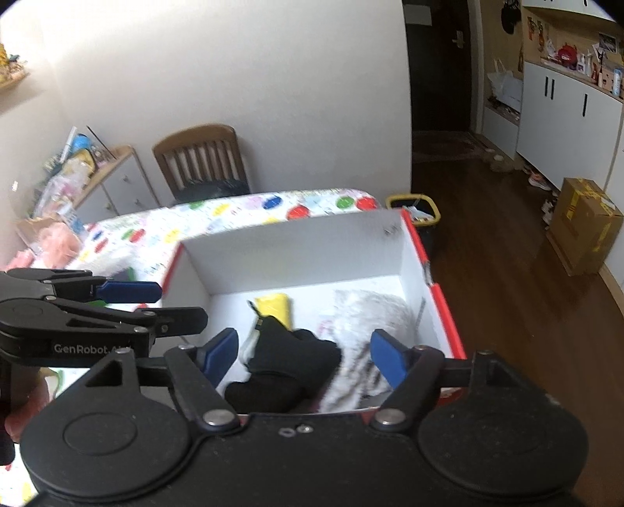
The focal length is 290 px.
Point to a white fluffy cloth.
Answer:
(370,312)

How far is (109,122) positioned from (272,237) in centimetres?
135.4

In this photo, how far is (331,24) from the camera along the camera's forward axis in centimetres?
81.9

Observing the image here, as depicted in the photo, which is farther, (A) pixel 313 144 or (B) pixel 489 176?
(B) pixel 489 176

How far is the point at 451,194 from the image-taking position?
1759 millimetres

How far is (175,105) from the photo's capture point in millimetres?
1049

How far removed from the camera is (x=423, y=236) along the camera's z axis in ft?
4.07

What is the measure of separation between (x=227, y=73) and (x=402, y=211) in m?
1.06

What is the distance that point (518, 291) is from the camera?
1130 millimetres

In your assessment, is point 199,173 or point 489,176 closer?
point 199,173

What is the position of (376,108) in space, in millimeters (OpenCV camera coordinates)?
(293, -658, 1065)

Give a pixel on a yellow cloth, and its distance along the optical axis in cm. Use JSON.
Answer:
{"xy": [273, 306], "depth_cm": 36.5}

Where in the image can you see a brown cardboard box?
[584,222]

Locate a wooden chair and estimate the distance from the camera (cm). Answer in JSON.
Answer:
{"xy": [202, 159], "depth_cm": 123.1}

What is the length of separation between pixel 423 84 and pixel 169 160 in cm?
233.1

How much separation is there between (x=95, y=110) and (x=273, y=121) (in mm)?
932

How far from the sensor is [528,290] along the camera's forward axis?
111.7cm

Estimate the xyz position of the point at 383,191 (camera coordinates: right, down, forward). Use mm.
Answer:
(376, -364, 1349)

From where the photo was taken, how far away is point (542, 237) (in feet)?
4.38

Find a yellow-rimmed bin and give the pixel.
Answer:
[415, 210]

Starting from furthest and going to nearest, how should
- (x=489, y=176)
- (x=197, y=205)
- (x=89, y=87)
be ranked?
(x=489, y=176), (x=89, y=87), (x=197, y=205)

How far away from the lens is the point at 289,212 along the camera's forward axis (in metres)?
0.54
